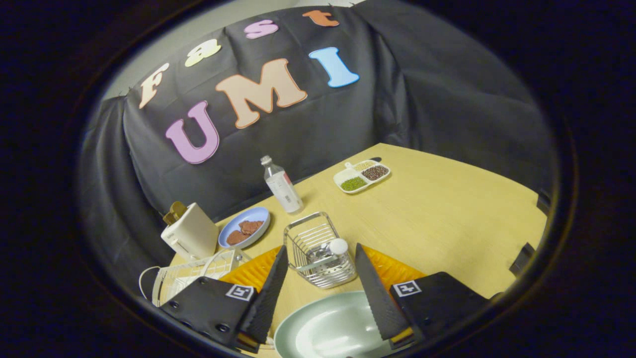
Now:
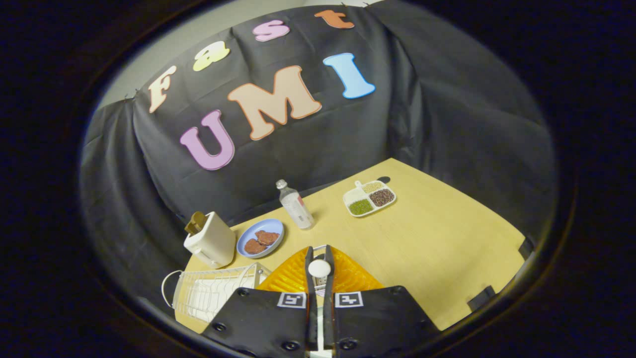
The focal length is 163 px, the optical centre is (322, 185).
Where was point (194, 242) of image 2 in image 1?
[170, 231]
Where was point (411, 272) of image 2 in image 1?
[429, 243]
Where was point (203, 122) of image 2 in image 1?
[190, 114]
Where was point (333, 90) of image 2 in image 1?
[318, 80]
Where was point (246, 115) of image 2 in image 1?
[232, 104]
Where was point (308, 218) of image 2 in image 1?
[296, 200]
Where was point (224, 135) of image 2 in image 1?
[209, 126]
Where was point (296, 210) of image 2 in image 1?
[282, 188]
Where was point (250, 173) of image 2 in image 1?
[234, 165]
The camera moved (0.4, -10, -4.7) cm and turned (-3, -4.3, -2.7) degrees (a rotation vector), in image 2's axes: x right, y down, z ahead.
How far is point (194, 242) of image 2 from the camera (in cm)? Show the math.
Match in image 1: (170, 231)
Lens distortion: too large to triangulate
Depth by eye ≈ 37.6 cm
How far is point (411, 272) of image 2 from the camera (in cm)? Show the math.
Match in image 1: (429, 243)
Lens distortion: too large to triangulate
Depth by eye ≈ 25.4 cm
